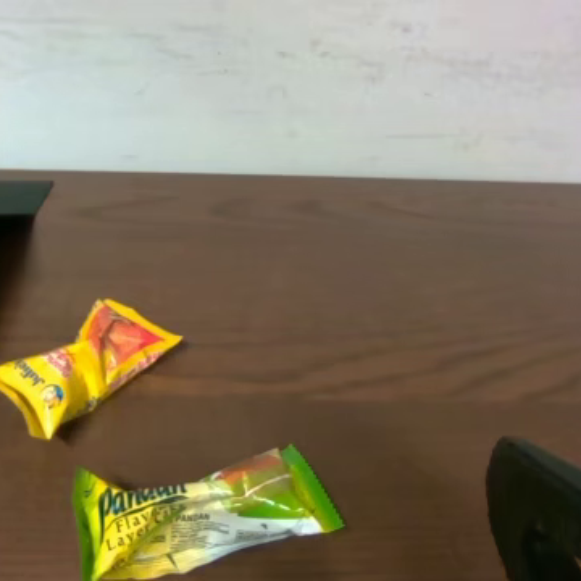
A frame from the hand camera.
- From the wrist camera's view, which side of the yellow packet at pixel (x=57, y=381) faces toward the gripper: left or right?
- right
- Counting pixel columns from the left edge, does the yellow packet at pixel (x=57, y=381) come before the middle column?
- yes
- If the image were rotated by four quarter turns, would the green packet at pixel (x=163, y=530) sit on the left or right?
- left
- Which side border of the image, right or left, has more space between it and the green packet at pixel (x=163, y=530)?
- right
